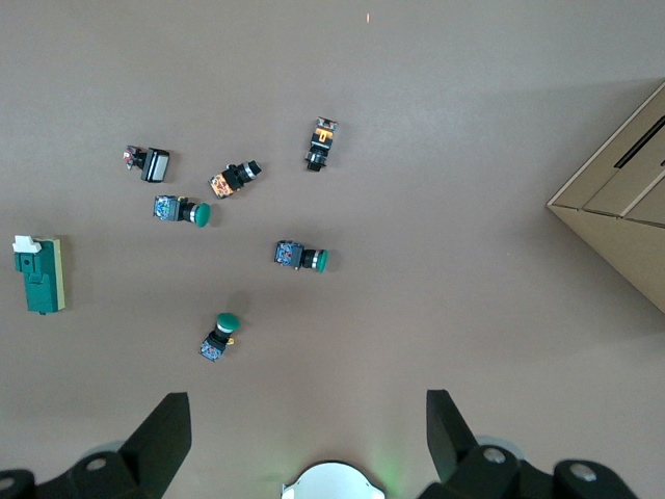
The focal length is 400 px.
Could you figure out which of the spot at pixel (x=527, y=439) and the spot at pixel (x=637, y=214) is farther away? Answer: Between the spot at pixel (x=527, y=439) and the spot at pixel (x=637, y=214), the one lying at greater depth is the spot at pixel (x=527, y=439).
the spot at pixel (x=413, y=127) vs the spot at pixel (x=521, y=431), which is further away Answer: Of the two, the spot at pixel (x=413, y=127) and the spot at pixel (x=521, y=431), the farther is the spot at pixel (x=521, y=431).
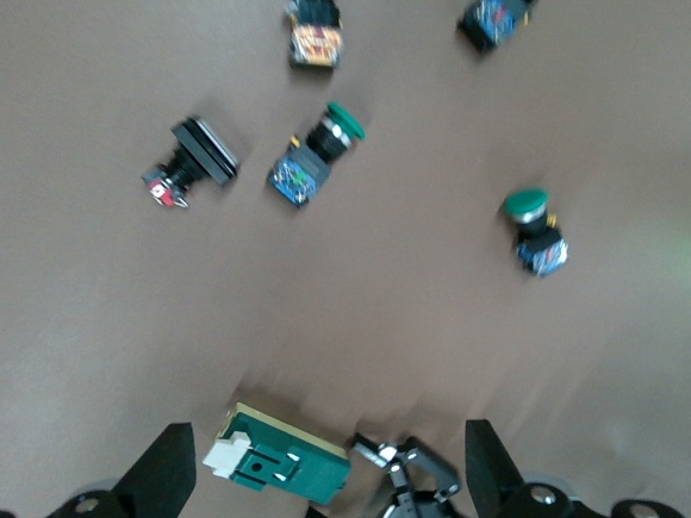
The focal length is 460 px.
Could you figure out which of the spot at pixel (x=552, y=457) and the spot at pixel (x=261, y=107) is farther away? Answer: Between the spot at pixel (x=552, y=457) and the spot at pixel (x=261, y=107), the one lying at greater depth is the spot at pixel (x=552, y=457).
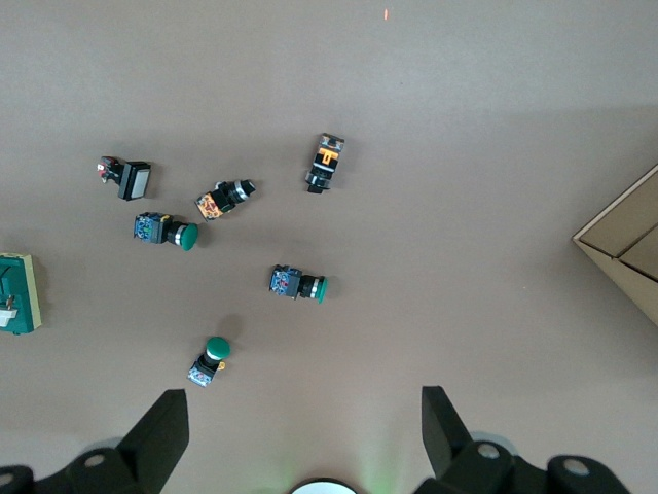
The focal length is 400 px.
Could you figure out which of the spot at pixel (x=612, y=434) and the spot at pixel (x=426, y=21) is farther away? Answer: Between the spot at pixel (x=612, y=434) and the spot at pixel (x=426, y=21), the one lying at greater depth is the spot at pixel (x=612, y=434).
